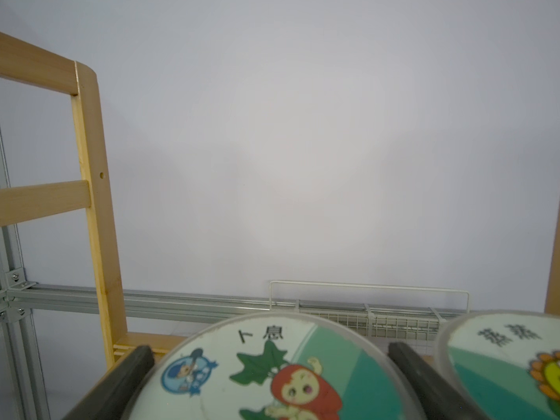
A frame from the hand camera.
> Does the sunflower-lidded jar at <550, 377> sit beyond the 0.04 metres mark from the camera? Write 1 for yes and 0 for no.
1
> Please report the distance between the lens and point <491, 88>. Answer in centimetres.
Relative to the camera, point <491, 88> sits at a depth of 33.1 centimetres.
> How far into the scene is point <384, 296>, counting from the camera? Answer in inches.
The range from the camera to point <384, 296> is 15.5 inches.
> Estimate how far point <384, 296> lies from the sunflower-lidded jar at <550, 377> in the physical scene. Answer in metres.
A straight line from the sunflower-lidded jar at <550, 377> to point <384, 296> would be 0.327 metres long.
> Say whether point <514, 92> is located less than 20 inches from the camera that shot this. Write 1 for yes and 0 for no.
1
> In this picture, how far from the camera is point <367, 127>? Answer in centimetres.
Measured from the camera, point <367, 127> is 35.5 centimetres away.
